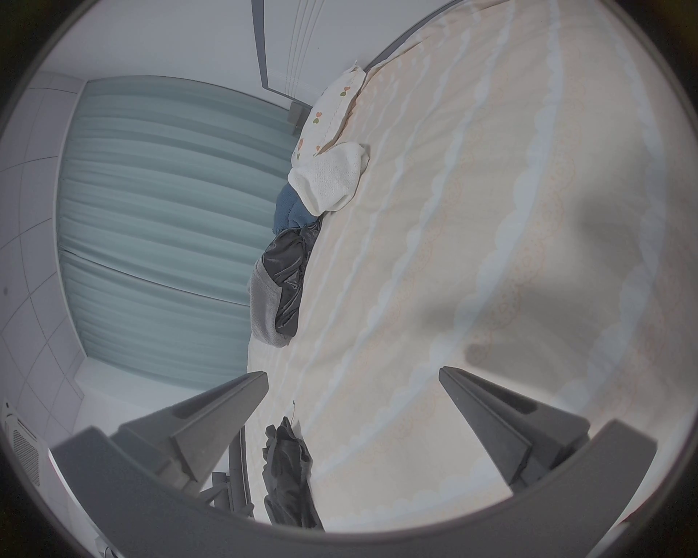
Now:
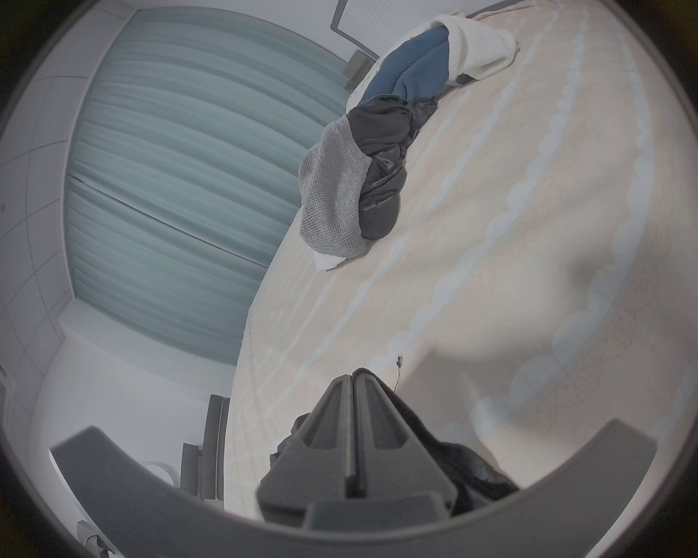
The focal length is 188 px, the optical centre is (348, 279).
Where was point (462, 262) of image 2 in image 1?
[304, 368]
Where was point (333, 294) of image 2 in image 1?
[281, 361]
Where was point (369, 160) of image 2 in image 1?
[280, 290]
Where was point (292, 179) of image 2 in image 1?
[262, 229]
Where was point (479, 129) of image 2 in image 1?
[321, 282]
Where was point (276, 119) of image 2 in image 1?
[237, 178]
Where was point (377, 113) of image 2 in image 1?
[280, 253]
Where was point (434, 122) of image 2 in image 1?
[316, 251]
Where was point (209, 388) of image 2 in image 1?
hidden
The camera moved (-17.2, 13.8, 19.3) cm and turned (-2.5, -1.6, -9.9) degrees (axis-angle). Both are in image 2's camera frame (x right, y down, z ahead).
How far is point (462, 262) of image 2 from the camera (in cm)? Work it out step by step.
Same point in image 1: (304, 368)
Lens distortion: too large to triangulate
Depth ≈ 12.0 cm
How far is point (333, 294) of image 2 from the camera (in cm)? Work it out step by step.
Same point in image 1: (281, 361)
Lens distortion: too large to triangulate
Depth ≈ 26.4 cm
